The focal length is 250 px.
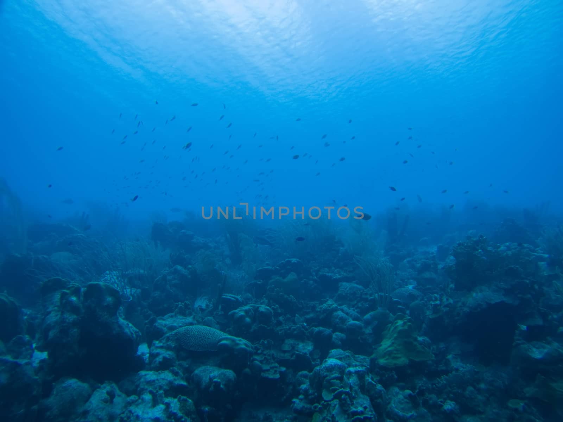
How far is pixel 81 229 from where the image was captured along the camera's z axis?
21672mm

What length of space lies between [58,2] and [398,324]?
3128 cm

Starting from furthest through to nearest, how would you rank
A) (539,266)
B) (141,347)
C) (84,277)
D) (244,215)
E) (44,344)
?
(244,215) > (84,277) > (539,266) > (141,347) > (44,344)

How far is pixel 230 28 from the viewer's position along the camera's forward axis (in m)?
22.9

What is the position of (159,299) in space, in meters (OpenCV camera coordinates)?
(-4.00, 2.88, 8.23)

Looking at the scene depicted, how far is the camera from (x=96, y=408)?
3.54m

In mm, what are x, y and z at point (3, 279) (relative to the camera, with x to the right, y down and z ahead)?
(-10783, 2643, 9758)

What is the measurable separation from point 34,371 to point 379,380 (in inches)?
231

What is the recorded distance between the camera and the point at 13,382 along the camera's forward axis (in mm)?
3490

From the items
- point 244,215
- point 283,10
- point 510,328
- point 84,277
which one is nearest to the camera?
point 510,328

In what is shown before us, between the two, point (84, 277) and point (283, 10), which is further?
point (283, 10)

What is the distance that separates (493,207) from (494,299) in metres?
30.0

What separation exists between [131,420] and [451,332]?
6.43 metres

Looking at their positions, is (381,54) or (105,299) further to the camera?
(381,54)

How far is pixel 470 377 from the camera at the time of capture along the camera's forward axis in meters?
4.71

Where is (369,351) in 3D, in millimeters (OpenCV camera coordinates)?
(2087, 3337, 5953)

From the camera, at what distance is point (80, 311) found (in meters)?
4.66

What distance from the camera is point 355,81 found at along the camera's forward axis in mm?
32750

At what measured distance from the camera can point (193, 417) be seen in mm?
3682

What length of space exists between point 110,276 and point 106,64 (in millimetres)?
30780

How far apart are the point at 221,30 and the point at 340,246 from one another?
22.7 m

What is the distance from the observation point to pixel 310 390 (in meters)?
4.14

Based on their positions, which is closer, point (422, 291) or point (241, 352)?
point (241, 352)
